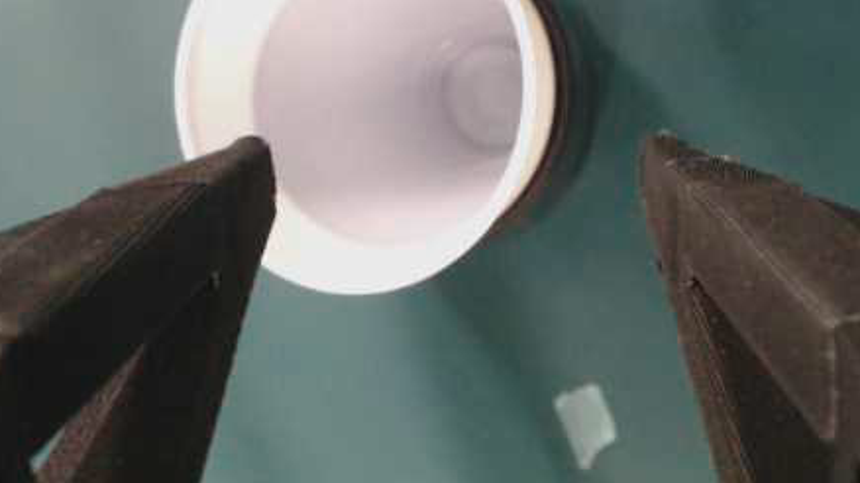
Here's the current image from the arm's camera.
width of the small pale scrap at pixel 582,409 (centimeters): 1.3
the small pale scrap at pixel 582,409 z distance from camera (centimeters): 33.0
